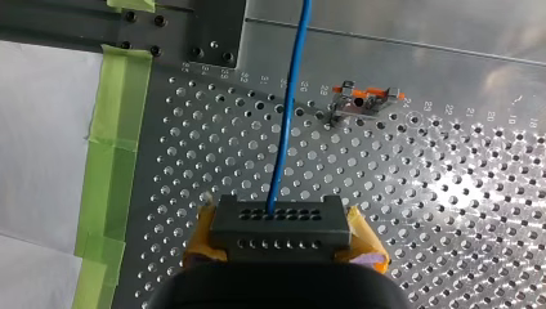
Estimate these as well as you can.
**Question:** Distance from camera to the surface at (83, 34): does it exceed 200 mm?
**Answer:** yes

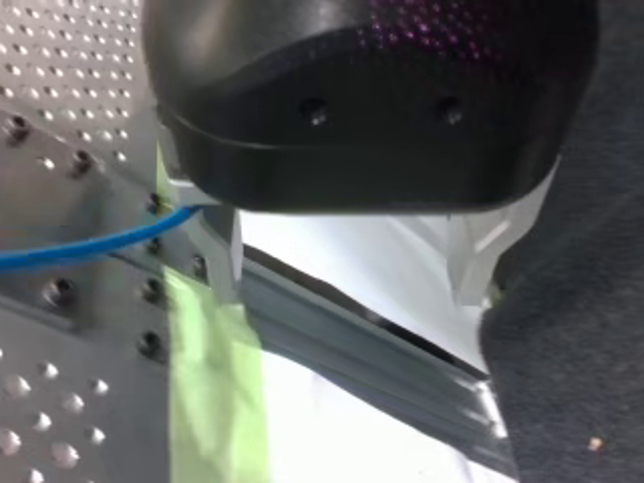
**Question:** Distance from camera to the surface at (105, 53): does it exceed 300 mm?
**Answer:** yes

